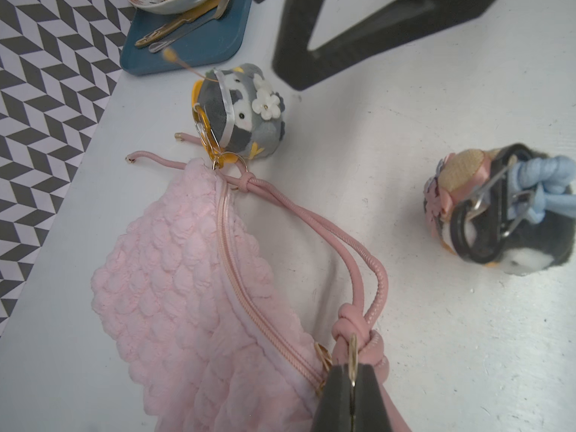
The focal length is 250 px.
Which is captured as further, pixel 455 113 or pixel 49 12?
pixel 49 12

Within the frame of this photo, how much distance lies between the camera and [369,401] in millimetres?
66

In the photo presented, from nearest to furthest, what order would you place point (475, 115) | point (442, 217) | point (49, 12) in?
point (442, 217), point (475, 115), point (49, 12)

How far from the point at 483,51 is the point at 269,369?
29.4cm

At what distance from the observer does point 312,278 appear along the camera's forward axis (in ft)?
0.741

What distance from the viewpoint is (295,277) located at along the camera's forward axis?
0.232 meters

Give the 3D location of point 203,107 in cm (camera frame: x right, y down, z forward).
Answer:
(-6.7, -8.3, 22.2)

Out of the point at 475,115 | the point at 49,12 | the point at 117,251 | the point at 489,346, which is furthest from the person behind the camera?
the point at 49,12

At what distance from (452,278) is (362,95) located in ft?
0.599

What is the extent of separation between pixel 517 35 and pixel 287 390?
0.316 meters

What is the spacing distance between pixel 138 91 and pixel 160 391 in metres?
0.404

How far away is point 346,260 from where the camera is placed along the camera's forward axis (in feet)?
0.561

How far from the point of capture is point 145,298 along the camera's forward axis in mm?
197

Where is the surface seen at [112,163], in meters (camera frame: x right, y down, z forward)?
(-0.245, -0.069, 0.405)

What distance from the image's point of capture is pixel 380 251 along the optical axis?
8.15 inches

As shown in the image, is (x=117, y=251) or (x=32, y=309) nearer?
(x=117, y=251)

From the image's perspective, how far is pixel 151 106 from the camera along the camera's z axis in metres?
0.401

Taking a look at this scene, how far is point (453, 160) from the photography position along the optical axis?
0.124 m

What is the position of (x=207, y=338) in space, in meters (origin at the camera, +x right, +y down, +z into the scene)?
(-0.046, 0.068, 0.157)

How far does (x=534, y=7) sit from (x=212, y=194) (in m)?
0.319

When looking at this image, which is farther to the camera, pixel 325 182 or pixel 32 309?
pixel 32 309

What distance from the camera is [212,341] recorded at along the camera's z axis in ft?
0.490

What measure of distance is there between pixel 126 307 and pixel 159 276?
36 mm
